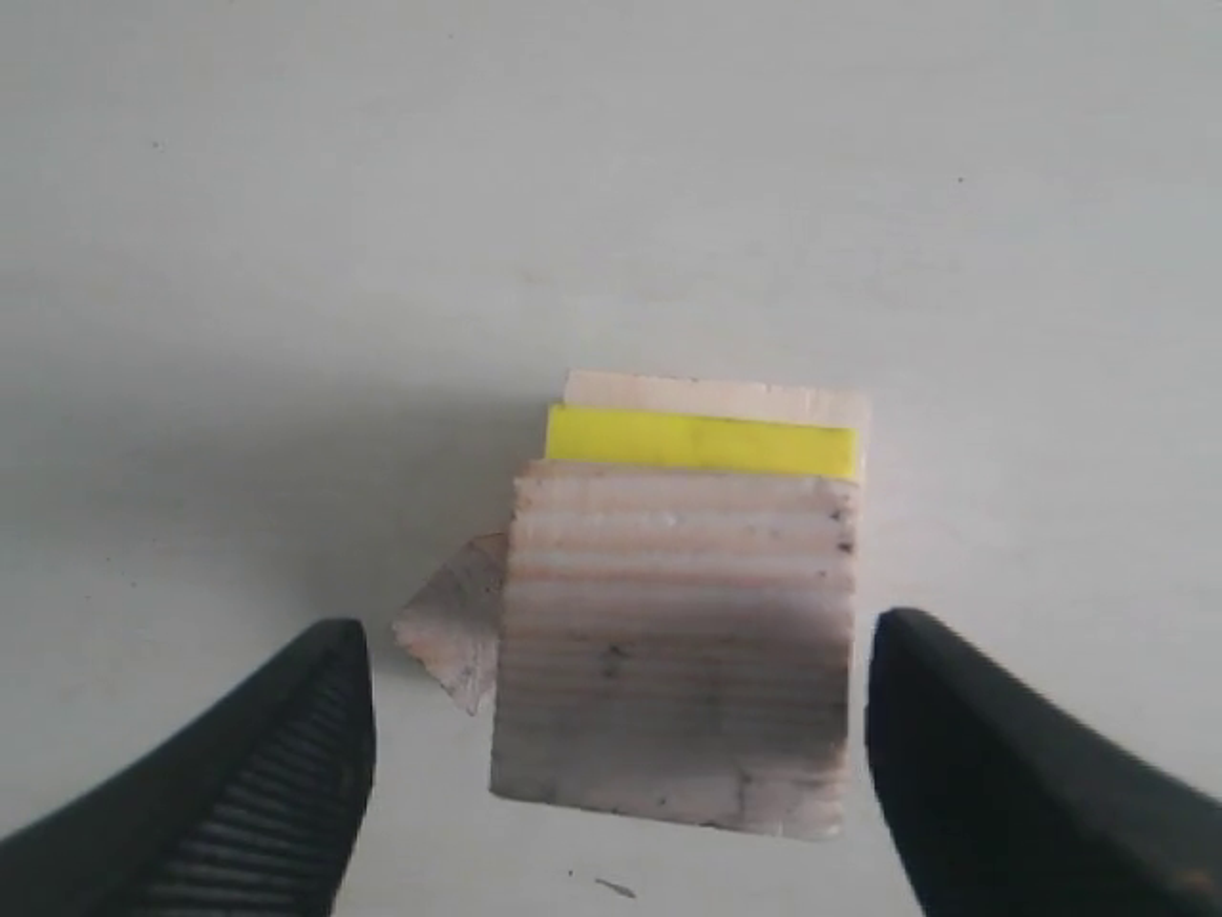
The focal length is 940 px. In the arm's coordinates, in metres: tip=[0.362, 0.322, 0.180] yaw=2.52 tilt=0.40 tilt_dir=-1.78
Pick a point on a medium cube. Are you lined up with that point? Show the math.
Medium cube: at (671, 640)
Going straight down, the gripper lands at: (634, 658)
Gap right in the image ≈ 0.005 m
Gap up in the image ≈ 0.003 m
Image right, in the arm's axes = (cos(yaw), sin(yaw)) = (cos(2.52), sin(2.52)) = (-0.813, 0.582)
Image up, in the arm's axes = (-sin(yaw), cos(yaw)) = (-0.582, -0.813)
Move = gap right * image right + gap up * image up = 0.005 * (-0.813, 0.582) + 0.003 * (-0.582, -0.813) = (-0.006, 0.000) m
New position = tip + move = (0.362, 0.322) + (-0.006, 0.000) = (0.356, 0.322) m
Distance to move = sqrt((-0.006)^2 + 0.000^2) = 0.006 m
Lined up (within 0.02 m)? 0.006 < 0.02, so yes
